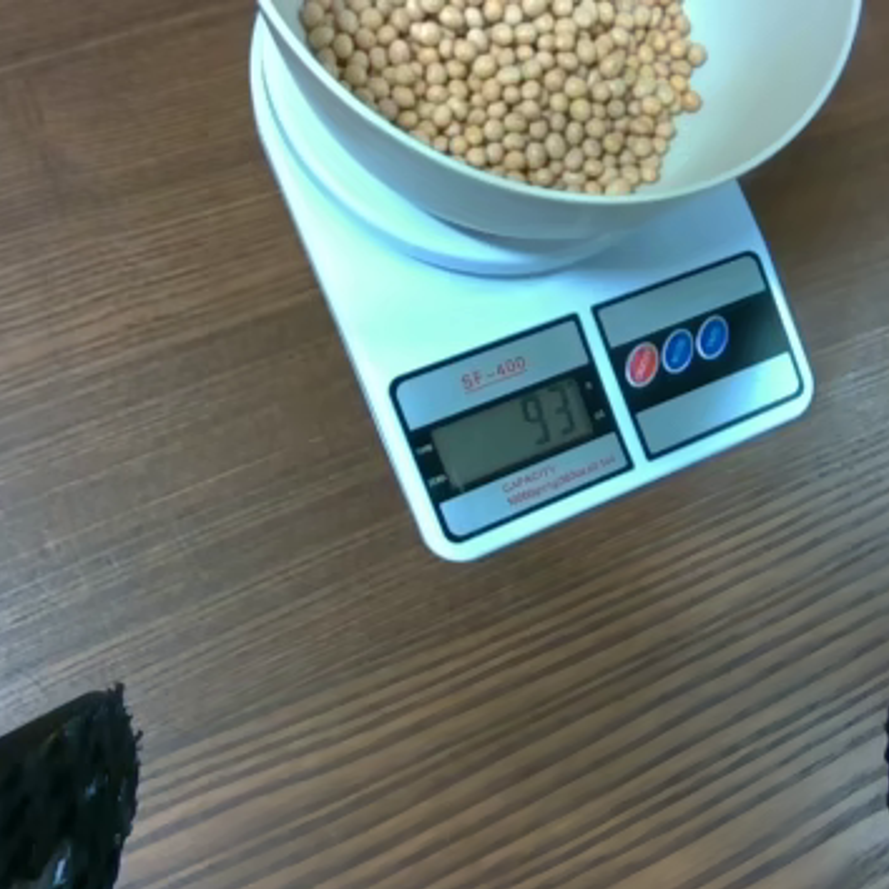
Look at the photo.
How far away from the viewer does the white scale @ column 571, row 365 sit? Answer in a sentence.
The z-distance from the camera to the white scale @ column 571, row 365 is 0.269 metres.

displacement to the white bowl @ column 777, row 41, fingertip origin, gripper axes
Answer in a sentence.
The move that takes the tool tip to the white bowl @ column 777, row 41, in its own frame, is 0.073 metres right, 0.076 metres up and 0.199 metres forward.

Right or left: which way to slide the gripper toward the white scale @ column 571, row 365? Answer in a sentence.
The white scale @ column 571, row 365 lies to the gripper's right.

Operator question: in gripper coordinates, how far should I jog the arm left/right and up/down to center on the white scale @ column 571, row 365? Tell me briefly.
The gripper should go 0.013 metres right and 0.020 metres down.

